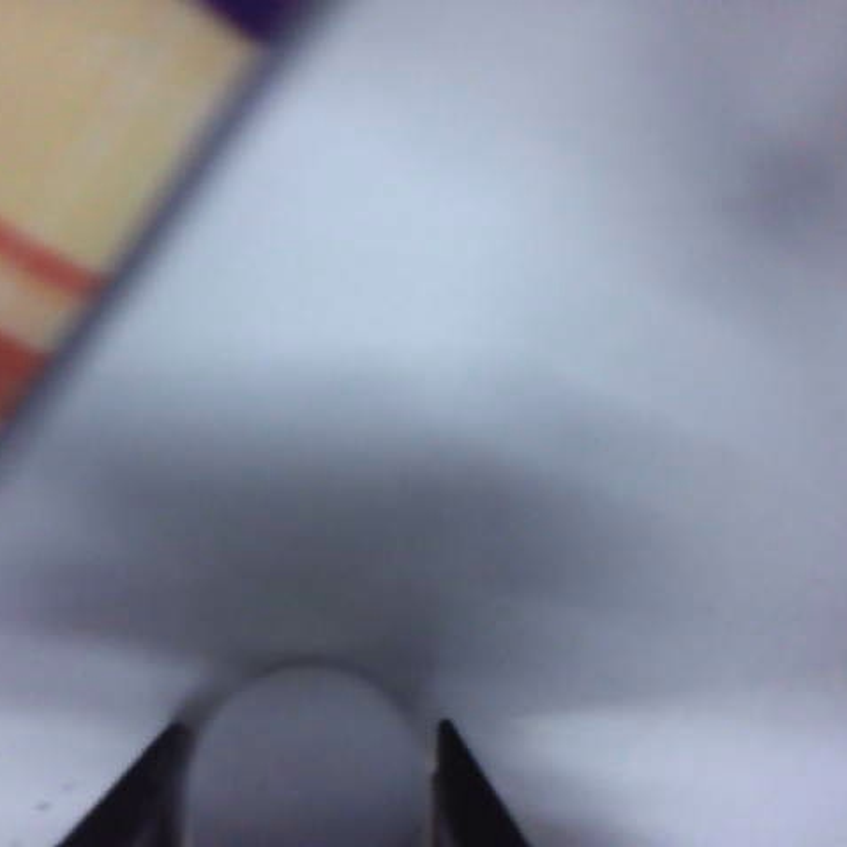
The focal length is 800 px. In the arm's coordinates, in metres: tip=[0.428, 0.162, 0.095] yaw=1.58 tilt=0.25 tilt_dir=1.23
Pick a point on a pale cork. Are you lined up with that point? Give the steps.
Pale cork: at (306, 749)
Where the gripper would land: (318, 733)
Gap right in the picture ≈ -0.002 m
Gap up in the picture ≈ 0.005 m
Picture right, in the arm's axes = (cos(yaw), sin(yaw)) = (cos(1.58), sin(1.58)) = (-0.009, 1.000)
Picture up, in the arm's axes = (-sin(yaw), cos(yaw)) = (-1.000, -0.009)
Move = gap right * picture right + gap up * picture up = -0.002 * (-0.009, 1.000) + 0.005 * (-1.000, -0.009) = (-0.005, -0.002) m
New position = tip + move = (0.428, 0.162) + (-0.005, -0.002) = (0.423, 0.160) m
Distance to move = sqrt((-0.005)^2 + (-0.002)^2) = 0.005 m
Lined up (within 0.02 m)? 0.005 < 0.02, so yes
